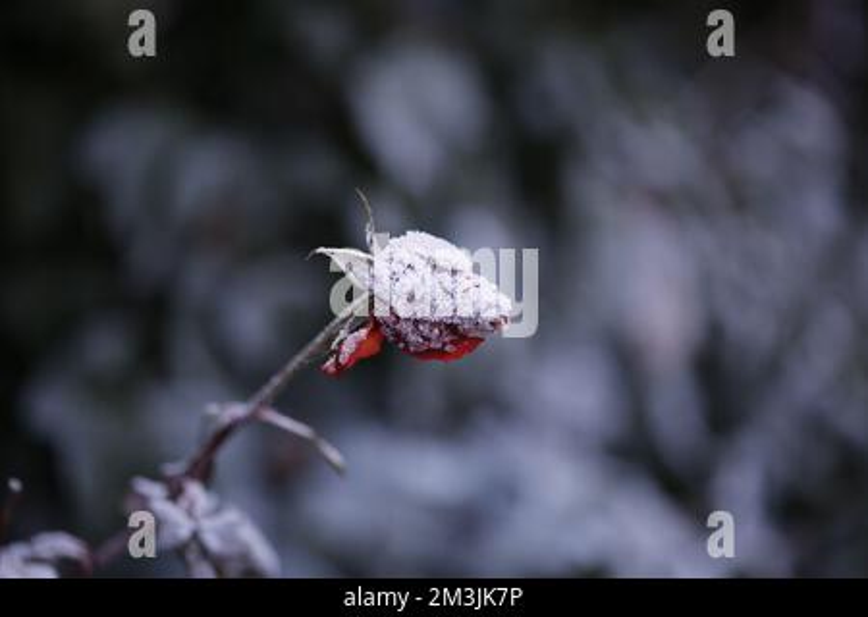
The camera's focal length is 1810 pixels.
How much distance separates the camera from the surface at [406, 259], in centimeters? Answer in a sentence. The camera sees the surface at [406, 259] at a depth of 41.2 centimeters.
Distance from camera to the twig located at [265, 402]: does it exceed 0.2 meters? yes
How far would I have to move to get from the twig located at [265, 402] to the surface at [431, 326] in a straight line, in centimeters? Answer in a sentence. Taking depth into account, the twig located at [265, 402] and the surface at [431, 326] are 4.9 centimeters apart.
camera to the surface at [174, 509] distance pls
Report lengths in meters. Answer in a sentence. Looking through the camera, the surface at [174, 509] is about 0.468 meters away.
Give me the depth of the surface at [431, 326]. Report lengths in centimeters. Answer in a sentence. The z-distance from the camera to the surface at [431, 326] is 41.2 centimeters.
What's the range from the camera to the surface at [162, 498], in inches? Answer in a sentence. The surface at [162, 498] lies at roughly 18.6 inches from the camera.
